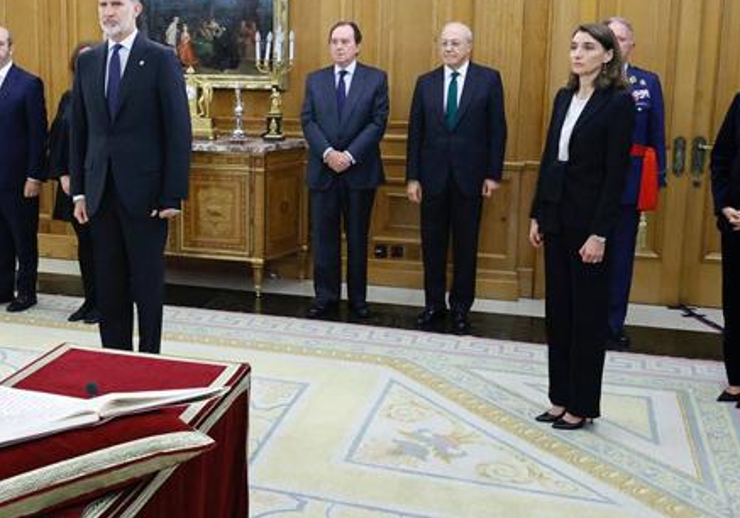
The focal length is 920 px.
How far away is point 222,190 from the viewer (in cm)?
606

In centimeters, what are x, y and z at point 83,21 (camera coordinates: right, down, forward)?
(-217, -181, 682)

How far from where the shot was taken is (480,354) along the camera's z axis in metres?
4.89

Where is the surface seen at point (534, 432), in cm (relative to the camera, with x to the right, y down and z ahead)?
(67, 71, 380)

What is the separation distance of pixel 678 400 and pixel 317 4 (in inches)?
145

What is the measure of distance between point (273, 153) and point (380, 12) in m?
1.23

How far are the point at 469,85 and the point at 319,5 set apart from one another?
150 centimetres

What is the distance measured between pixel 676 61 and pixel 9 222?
4.28 m

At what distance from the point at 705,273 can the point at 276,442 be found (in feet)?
11.9

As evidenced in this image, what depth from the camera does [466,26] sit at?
18.8ft

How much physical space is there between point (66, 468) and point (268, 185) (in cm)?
464

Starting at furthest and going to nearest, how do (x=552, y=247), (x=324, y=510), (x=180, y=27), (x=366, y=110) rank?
(x=180, y=27), (x=366, y=110), (x=552, y=247), (x=324, y=510)

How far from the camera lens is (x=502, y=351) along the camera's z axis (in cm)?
498

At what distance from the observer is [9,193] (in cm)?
546

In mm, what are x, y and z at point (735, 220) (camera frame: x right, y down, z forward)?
(1552, -163, 4024)

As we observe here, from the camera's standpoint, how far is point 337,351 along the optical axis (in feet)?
15.9

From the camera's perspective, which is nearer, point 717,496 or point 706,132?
point 717,496

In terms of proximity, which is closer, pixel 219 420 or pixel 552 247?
pixel 219 420

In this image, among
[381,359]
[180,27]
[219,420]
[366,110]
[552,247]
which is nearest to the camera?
[219,420]

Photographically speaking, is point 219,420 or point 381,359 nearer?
point 219,420

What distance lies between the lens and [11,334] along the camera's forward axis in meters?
5.00

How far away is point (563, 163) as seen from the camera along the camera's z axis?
12.0 ft

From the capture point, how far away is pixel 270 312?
5707mm
